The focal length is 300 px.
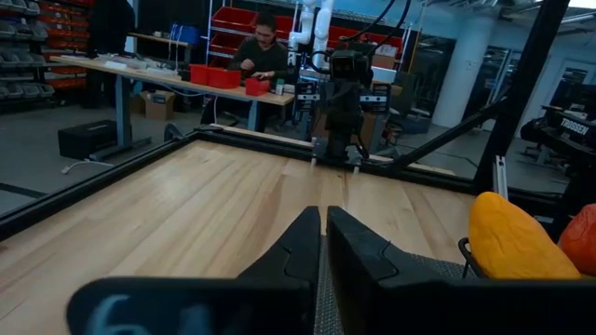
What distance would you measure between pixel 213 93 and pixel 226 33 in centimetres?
306.6

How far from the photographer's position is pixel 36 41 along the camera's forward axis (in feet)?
11.80

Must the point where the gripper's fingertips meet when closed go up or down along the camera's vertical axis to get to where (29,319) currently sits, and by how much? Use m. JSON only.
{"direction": "down", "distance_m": 0.105}

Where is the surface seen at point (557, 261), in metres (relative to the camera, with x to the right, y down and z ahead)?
(0.161, 0.057, 0.187)

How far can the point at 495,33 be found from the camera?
4.88m

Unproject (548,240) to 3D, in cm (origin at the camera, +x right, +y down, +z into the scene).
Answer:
(16.8, 4.8, 20.2)

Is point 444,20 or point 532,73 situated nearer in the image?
point 532,73

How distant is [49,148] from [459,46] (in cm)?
570.3

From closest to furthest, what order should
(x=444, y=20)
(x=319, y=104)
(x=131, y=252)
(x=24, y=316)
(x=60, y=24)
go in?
(x=24, y=316)
(x=131, y=252)
(x=319, y=104)
(x=60, y=24)
(x=444, y=20)

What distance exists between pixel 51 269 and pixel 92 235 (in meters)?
0.06

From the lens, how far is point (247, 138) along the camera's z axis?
831 mm

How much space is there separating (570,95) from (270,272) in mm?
6295

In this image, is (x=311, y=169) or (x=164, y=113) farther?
(x=164, y=113)

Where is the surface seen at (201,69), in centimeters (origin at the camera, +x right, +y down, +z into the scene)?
(-71.7, -73.7, 218.9)

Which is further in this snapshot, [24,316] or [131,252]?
[131,252]

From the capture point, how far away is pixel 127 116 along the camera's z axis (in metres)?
2.80

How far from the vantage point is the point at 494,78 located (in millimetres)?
4984

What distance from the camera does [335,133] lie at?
744mm

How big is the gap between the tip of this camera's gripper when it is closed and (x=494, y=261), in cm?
16.1

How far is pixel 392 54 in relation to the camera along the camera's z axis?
3058 millimetres

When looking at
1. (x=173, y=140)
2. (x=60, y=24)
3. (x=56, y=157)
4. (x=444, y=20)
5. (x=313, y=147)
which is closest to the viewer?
(x=173, y=140)

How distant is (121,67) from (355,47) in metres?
2.36

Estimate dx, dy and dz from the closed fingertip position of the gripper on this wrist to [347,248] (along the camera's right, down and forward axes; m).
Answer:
(0.003, 0.002, -0.030)

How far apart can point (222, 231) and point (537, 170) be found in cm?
577.8

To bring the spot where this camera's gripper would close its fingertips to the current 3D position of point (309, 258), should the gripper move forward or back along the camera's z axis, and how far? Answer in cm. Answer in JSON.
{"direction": "back", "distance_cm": 4.2}

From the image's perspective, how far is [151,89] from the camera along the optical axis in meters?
3.96

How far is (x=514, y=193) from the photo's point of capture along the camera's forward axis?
75.5 centimetres
